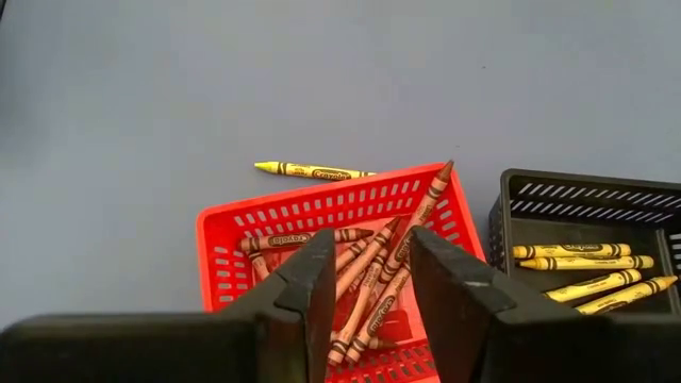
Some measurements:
The side of the image the red tray at [358, 202] must move toward to reach the yellow crayon at [649, 287] is the right.
Toward the red tray at [358, 202], the yellow crayon at [649, 287] must move in the image in this vertical direction: up.
To place the yellow crayon at [649, 287] at the orange crayon at [441, 181], the robot would have to move it horizontally to the left in the image.
